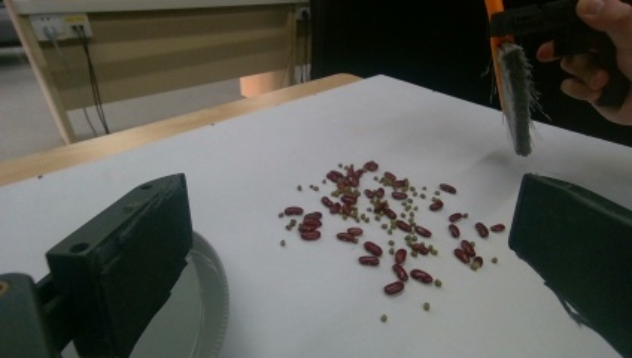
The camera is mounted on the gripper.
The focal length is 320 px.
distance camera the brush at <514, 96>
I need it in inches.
12.2 inches
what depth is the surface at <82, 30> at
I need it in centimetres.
118.6 centimetres
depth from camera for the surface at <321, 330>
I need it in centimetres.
20.7 centimetres
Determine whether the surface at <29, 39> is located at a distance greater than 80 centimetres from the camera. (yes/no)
yes
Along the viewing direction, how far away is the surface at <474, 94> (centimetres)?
85.2 centimetres
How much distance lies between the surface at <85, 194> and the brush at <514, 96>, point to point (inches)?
16.8 inches
